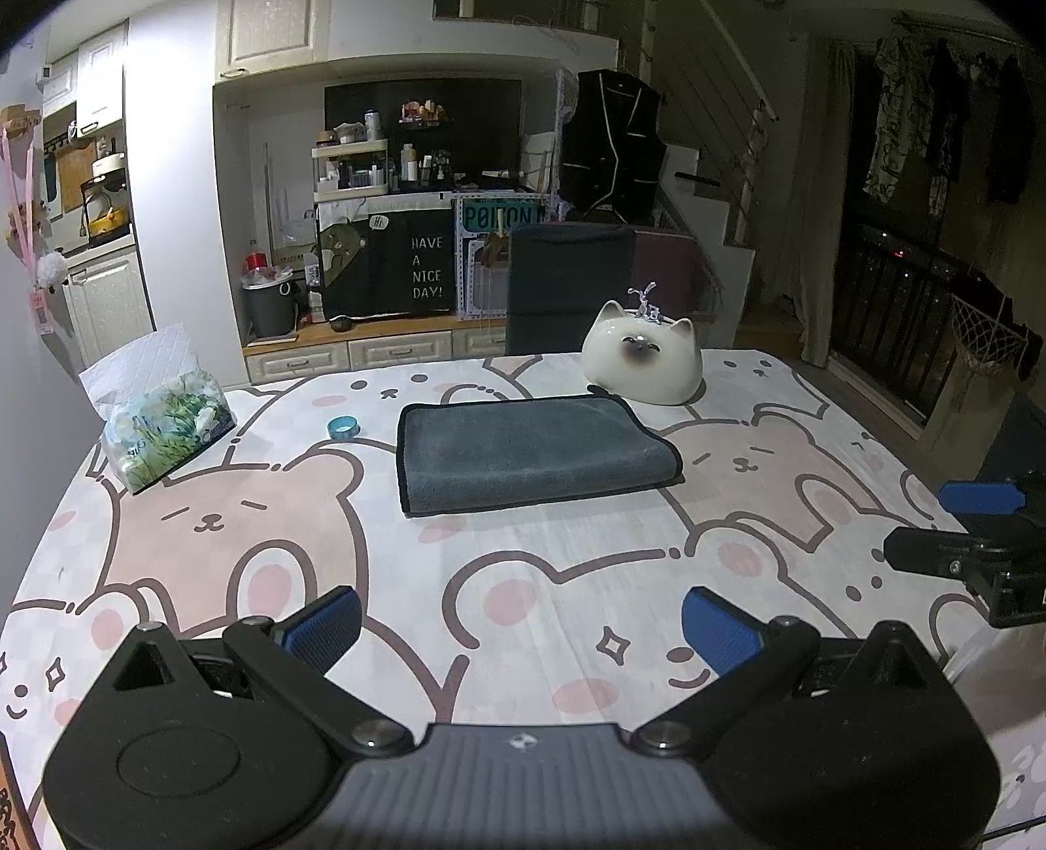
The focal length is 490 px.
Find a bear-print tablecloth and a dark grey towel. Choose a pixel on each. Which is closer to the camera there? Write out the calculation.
Bear-print tablecloth: at (523, 556), depth ≈ 43.5 cm
Dark grey towel: at (533, 452), depth ≈ 54.1 cm
Depths: 43.5 < 54.1
Closer: bear-print tablecloth
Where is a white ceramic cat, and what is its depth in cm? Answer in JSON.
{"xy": [642, 357], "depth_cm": 62.7}
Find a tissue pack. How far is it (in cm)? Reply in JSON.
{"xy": [161, 419], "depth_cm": 47.8}
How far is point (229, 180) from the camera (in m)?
1.552
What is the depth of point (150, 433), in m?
0.461
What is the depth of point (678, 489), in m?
0.522
